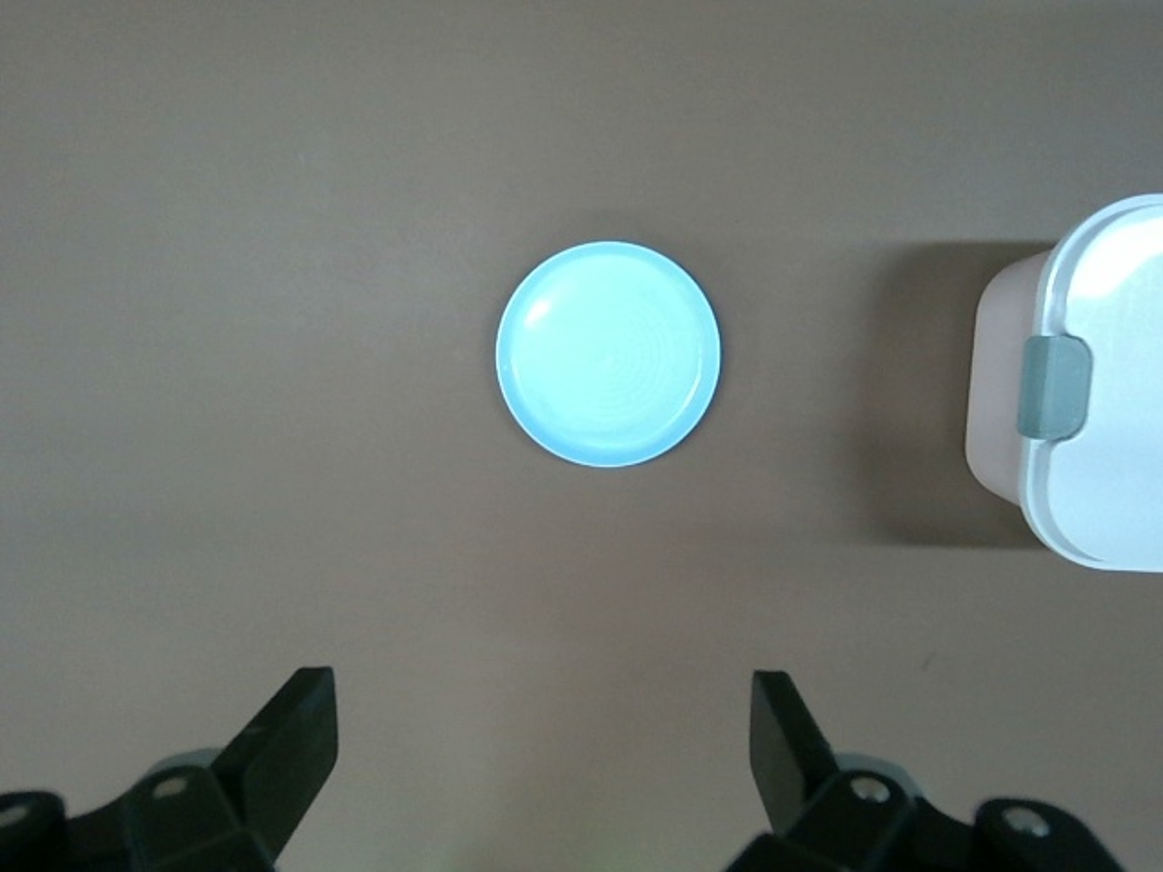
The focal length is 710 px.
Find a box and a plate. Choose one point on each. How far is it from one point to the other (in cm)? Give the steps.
Box: at (1091, 382), depth ≈ 43.8 cm
Plate: at (611, 353), depth ≈ 59.7 cm
Gap across the image ≈ 29.8 cm
Depth gap = 59.7 − 43.8 = 15.9 cm
Total distance = √(gap across the image² + depth gap²) = √(29.8² + 15.9²) = 33.8 cm
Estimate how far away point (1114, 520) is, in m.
0.45
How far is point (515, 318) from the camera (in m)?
0.59
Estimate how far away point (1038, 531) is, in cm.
46.2
